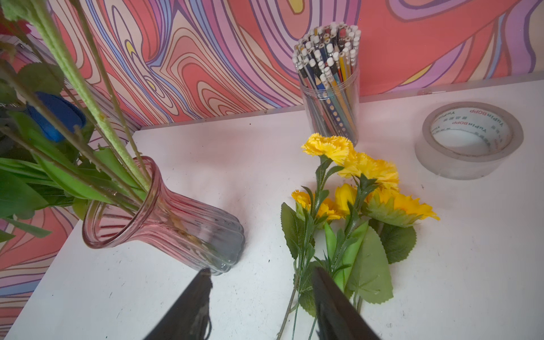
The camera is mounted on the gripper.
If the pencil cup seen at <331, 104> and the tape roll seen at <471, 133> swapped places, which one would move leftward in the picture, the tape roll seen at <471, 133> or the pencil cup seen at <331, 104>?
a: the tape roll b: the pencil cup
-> a
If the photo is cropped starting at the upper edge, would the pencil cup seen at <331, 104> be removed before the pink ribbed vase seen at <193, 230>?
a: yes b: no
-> a
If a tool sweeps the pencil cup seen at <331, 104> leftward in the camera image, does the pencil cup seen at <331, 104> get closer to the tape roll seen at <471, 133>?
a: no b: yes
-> a
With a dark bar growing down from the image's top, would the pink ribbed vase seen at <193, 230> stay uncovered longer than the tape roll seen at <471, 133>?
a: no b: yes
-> b
